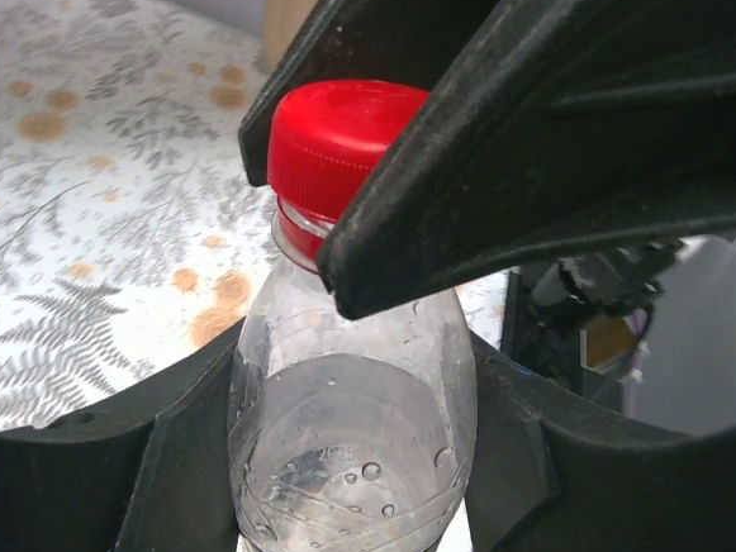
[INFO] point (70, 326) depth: 36 cm
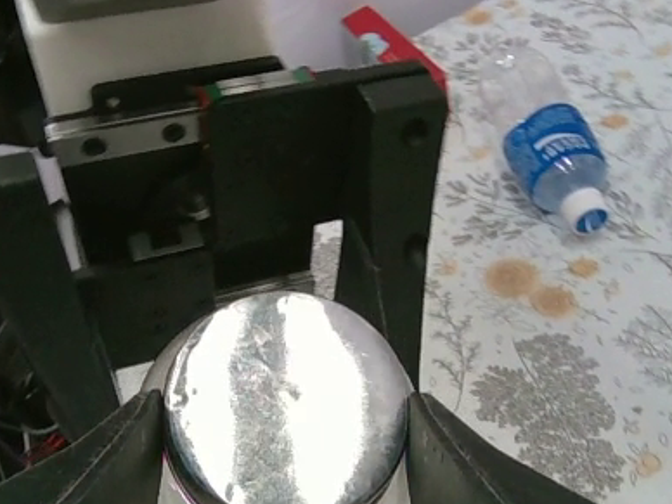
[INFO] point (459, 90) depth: 74 cm
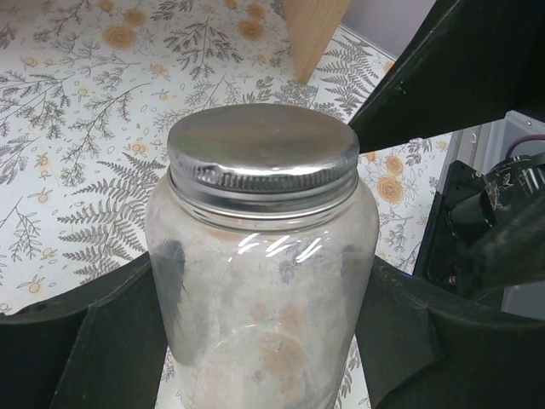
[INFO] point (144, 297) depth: 10 cm
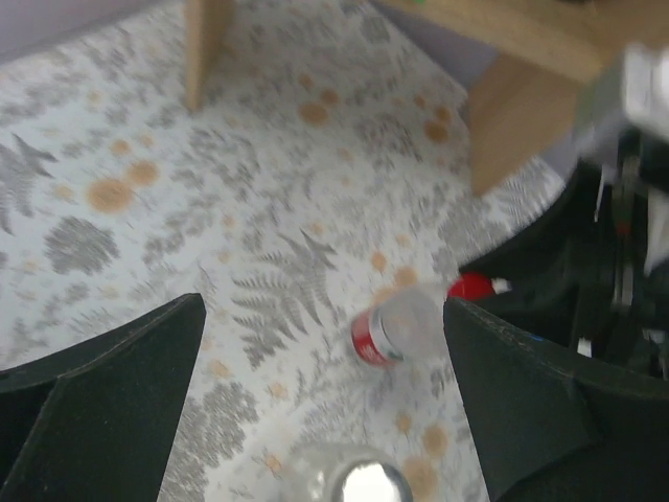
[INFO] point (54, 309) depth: 35 cm
